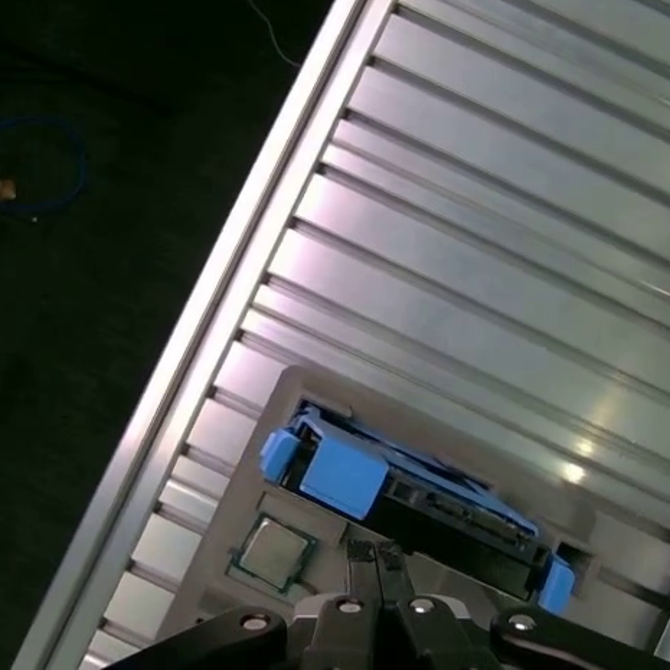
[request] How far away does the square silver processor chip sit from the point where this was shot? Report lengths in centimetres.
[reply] 33.6 centimeters
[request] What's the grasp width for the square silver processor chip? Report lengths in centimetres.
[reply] 3.6 centimeters
